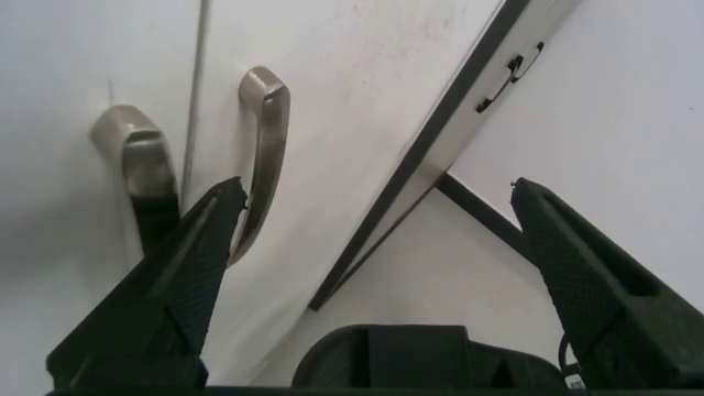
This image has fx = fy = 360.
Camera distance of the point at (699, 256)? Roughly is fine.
0.87 meters
